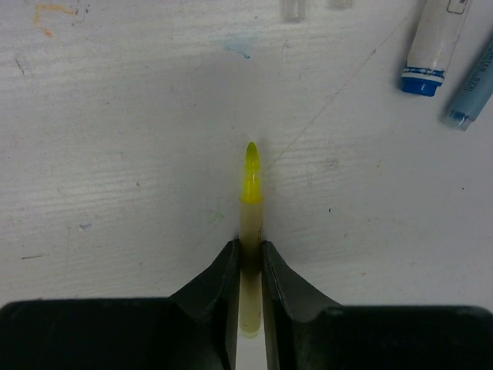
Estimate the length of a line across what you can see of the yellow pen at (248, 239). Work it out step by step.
Actual size: about 1.0 cm
Endpoints: (240, 239), (261, 239)
Size in pixels = 261 - 240 = 21 px
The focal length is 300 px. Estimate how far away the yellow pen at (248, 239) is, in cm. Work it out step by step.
Depth = focal length * actual size / size in pixels = 300 * 1.0 / 21 = 14.3 cm
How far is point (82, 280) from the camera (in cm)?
15.2
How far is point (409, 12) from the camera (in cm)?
11.9
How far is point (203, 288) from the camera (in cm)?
8.8
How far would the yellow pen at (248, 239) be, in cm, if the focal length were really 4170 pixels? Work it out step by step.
Depth = focal length * actual size / size in pixels = 4170 * 1.0 / 21 = 198.6 cm
